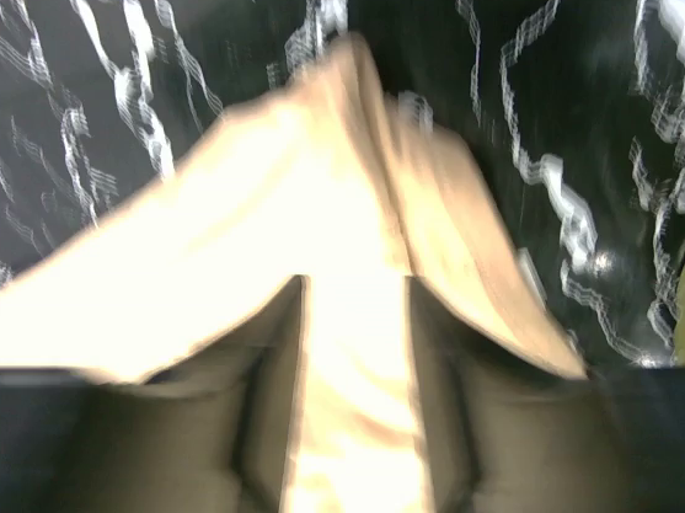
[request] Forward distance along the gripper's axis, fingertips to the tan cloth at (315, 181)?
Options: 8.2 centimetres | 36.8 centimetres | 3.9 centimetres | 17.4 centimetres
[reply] 8.2 centimetres
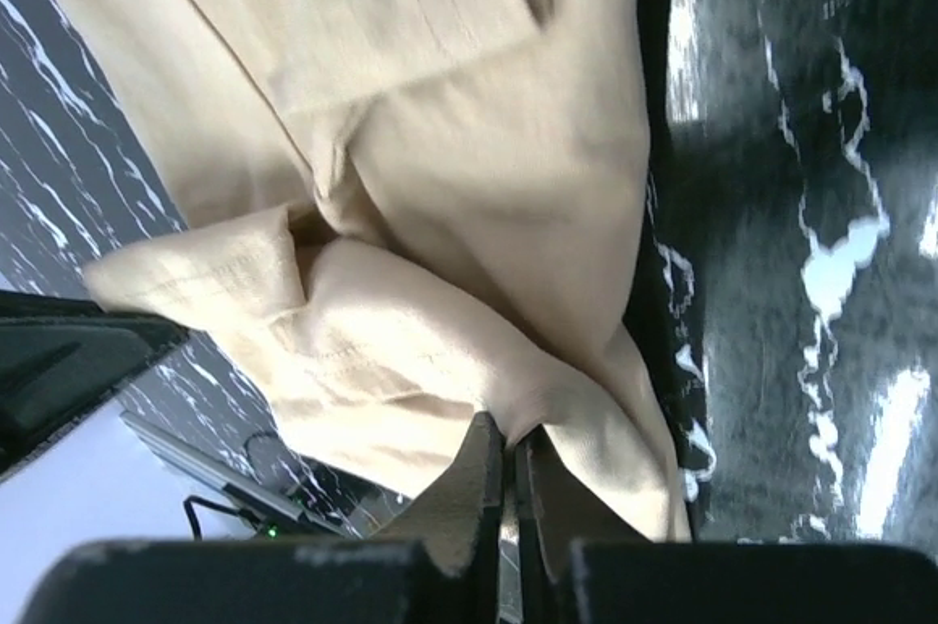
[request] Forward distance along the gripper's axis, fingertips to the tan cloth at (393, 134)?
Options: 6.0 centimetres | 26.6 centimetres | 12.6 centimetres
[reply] 6.0 centimetres
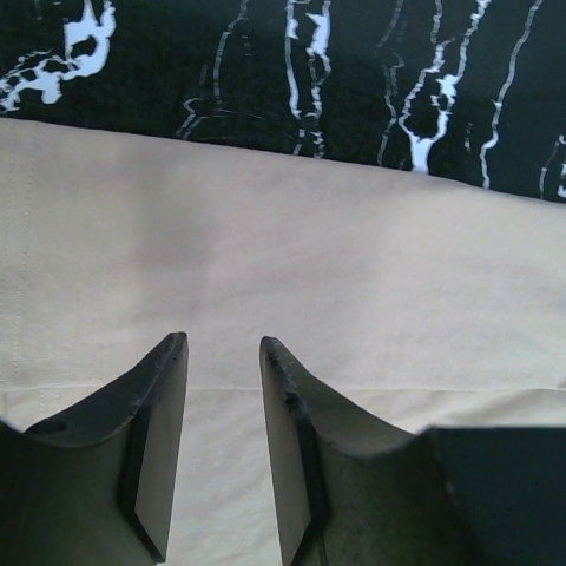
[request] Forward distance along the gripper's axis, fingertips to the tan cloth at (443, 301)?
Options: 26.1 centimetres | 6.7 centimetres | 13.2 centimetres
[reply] 6.7 centimetres
